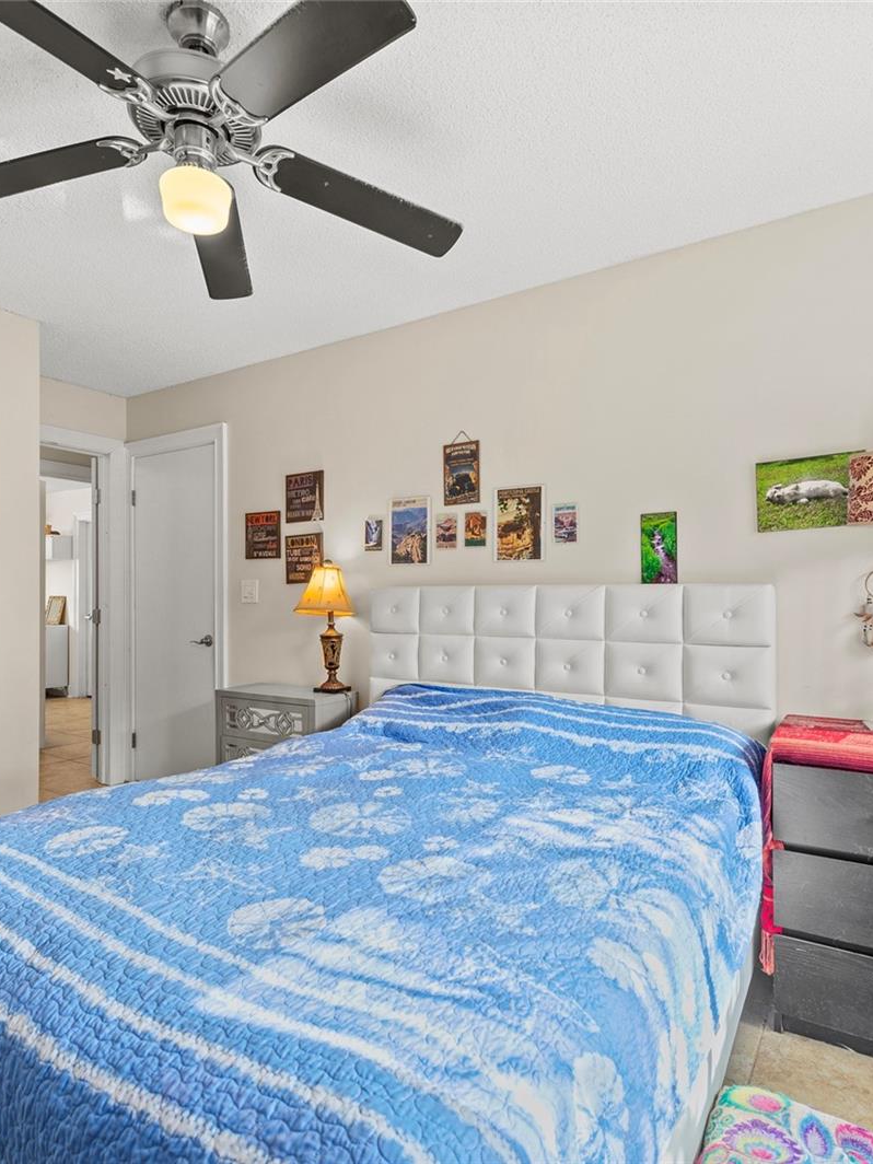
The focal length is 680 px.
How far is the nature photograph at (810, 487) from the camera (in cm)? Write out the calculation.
Endpoints: (755, 491), (847, 491)
Physical size ≈ 31.0 cm
Size in the image = 847 - 755 = 92 px
Distance from the camera = focal length × physical size / size in the image = 680 × 31.0 / 92 = 229.1 cm
